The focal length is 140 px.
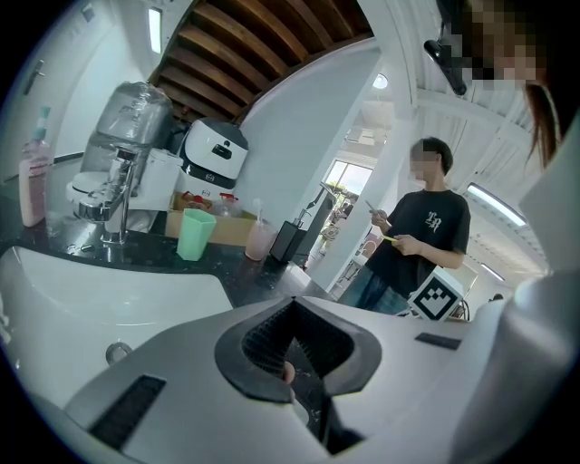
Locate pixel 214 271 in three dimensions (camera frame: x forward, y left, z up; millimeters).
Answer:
(256, 160, -87)

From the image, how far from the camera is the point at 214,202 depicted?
0.986m

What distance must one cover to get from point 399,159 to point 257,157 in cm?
148.9

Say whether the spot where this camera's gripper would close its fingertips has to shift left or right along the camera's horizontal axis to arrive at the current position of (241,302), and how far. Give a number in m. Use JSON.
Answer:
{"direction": "left", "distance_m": 0.097}

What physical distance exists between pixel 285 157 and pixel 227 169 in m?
0.500

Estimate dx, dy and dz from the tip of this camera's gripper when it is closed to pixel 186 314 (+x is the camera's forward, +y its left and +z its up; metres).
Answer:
(0.055, 0.175, -0.083)

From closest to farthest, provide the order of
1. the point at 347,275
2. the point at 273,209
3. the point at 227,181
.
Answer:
the point at 273,209 → the point at 227,181 → the point at 347,275

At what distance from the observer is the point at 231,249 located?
1.200 feet

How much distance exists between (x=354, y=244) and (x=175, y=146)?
2.367m

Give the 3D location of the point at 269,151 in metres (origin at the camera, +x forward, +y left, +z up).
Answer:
(1.087, 0.188, 0.678)

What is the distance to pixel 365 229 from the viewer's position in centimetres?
131.2

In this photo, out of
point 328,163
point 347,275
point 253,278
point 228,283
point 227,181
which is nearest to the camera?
point 228,283

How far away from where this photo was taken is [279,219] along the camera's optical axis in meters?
0.878

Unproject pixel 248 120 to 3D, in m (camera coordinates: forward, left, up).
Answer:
(1.578, 0.597, 1.531)

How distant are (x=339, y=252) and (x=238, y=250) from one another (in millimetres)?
1271

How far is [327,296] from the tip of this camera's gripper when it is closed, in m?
0.322

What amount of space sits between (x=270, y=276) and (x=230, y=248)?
0.139 metres

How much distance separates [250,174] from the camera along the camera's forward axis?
1196 mm

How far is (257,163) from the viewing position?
45.59 inches

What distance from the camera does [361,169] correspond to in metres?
4.475

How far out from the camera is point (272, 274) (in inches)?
14.13

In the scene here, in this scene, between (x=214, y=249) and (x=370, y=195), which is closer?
(x=214, y=249)

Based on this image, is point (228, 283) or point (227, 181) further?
point (227, 181)

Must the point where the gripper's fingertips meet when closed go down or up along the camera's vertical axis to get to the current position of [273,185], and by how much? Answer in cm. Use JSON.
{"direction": "up", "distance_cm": 38.1}

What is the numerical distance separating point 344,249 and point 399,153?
1.247 m

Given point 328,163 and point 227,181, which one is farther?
point 227,181

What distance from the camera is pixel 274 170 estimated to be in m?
0.999
